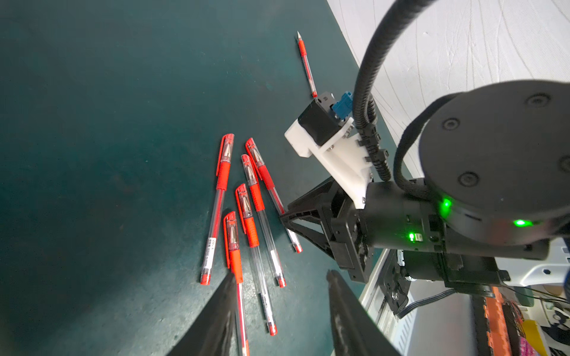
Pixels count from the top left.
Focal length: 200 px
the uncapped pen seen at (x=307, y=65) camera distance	37.9 cm
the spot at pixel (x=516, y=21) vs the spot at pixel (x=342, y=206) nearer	the spot at pixel (x=342, y=206)
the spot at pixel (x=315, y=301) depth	24.8 cm
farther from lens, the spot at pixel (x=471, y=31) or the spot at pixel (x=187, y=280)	the spot at pixel (x=471, y=31)
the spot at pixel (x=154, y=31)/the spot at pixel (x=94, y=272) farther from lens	the spot at pixel (x=154, y=31)
